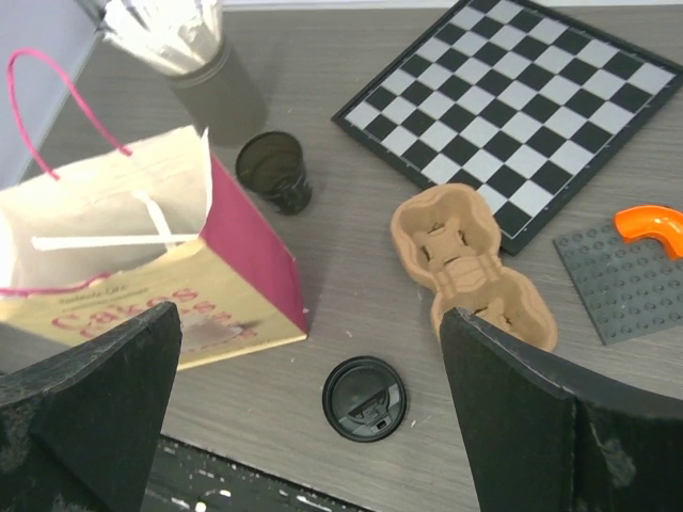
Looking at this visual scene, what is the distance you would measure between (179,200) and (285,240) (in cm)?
19.4

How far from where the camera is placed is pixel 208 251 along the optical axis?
34.2 centimetres

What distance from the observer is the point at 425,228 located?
1.788 ft

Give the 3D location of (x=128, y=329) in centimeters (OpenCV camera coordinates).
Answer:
(-5.5, 1.9, 11.7)

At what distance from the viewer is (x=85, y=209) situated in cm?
44.0

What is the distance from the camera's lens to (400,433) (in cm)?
50.4

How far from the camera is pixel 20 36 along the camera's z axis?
2.649 ft

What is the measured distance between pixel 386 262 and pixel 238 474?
0.306 meters

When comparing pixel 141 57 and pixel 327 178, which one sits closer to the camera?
pixel 141 57

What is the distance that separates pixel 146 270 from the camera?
13.17 inches

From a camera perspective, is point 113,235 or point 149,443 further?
point 113,235

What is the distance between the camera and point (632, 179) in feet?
1.825

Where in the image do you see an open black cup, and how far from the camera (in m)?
(274,170), 0.632 m

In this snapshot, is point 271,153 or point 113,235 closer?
point 113,235

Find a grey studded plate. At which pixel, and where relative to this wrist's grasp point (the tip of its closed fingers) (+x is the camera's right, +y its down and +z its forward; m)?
(639,284), offset (0.328, 0.010, 0.355)

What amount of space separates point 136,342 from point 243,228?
0.308 m

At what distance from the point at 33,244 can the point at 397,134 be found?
44.9cm

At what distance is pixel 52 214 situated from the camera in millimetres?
433

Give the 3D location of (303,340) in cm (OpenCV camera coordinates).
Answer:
(-4.8, 10.5, 56.9)
